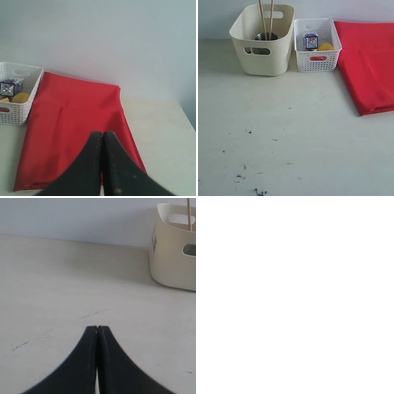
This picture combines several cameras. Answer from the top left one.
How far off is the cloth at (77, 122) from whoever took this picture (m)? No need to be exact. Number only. 0.63
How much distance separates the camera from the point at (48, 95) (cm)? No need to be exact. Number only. 67
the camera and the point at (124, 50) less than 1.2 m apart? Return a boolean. True
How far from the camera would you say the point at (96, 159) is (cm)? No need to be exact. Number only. 9
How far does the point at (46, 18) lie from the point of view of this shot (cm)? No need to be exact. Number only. 63
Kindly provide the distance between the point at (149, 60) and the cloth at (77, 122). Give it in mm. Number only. 333
